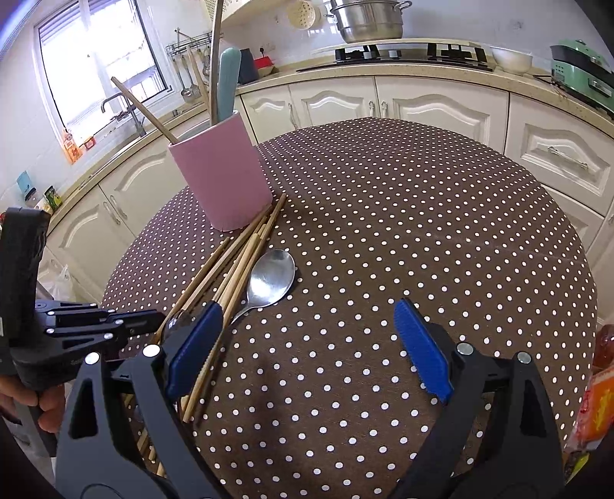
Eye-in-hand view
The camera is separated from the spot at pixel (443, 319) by 12 cm.
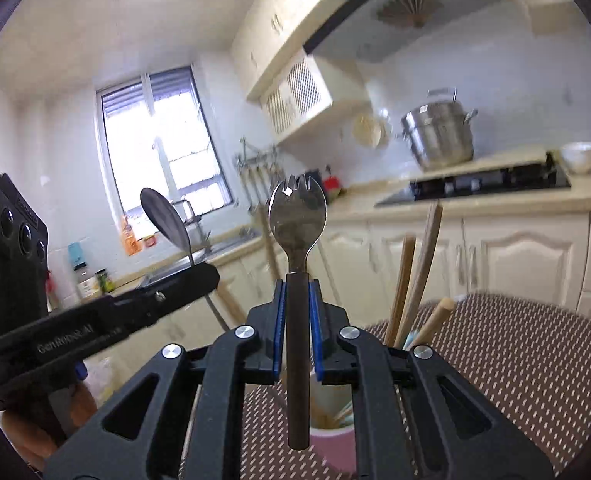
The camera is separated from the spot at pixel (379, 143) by 129 cm.
